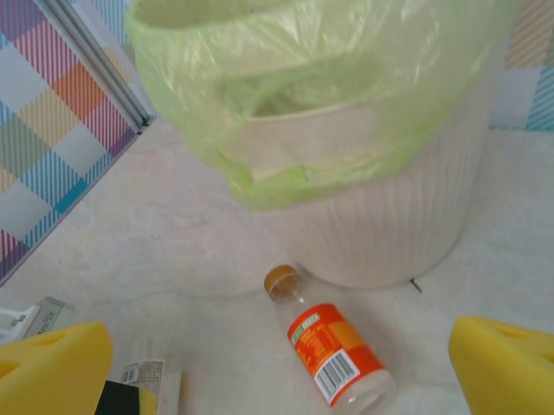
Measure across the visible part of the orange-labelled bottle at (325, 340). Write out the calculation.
Physical size ≈ 5.3 cm
Endpoints: (299, 357), (350, 325)
Size in the image = √((350 - 299)² + (357 - 325)²) = 60 px
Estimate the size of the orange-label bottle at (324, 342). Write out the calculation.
Physical size ≈ 7.2 cm
Endpoints: (303, 314), (354, 382)
Size in the image = √((354 - 303)² + (382 - 314)²) = 85 px
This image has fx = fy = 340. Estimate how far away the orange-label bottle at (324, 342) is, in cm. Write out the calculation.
Depth = focal length × physical size / size in the image = 340 × 7.2 / 85 = 28.8 cm
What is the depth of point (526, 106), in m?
0.423
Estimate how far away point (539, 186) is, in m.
0.378
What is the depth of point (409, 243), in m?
0.296
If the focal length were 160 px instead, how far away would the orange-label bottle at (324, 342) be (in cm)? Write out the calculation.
Depth = focal length × physical size / size in the image = 160 × 7.2 / 85 = 13.6 cm
